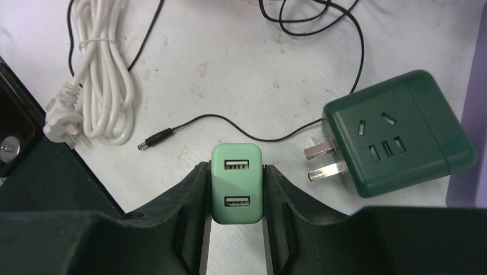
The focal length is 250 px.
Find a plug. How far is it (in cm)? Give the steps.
Position in the image: (237, 183)
Edge pixels: (236, 143), (237, 224)
Apparent size = √((237 − 236)² + (224 − 143)²) = 81 px
Physical size ≈ 3.9 cm
Distance = focal length × physical size ÷ apparent size = 250 × 3.9 ÷ 81 = 12.0 cm
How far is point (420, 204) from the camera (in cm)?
16.4
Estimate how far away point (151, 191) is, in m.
0.223
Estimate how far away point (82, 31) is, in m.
0.252
